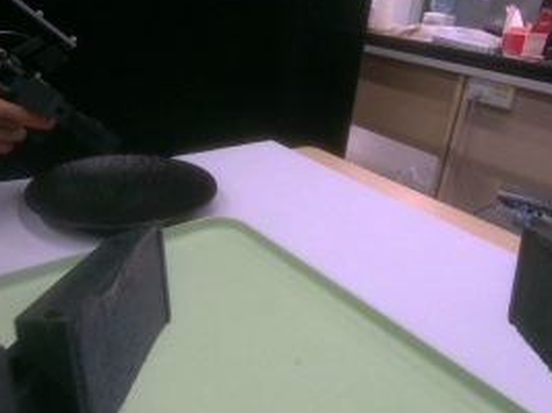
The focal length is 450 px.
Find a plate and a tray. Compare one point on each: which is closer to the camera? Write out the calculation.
Plate: pixel (118, 188), depth ≈ 54.6 cm
Tray: pixel (296, 380), depth ≈ 30.8 cm
Compare the depths: 30.8 < 54.6
Closer to the camera: tray
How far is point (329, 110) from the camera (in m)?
1.150
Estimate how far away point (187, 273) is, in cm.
40.6
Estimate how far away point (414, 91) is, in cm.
196.1
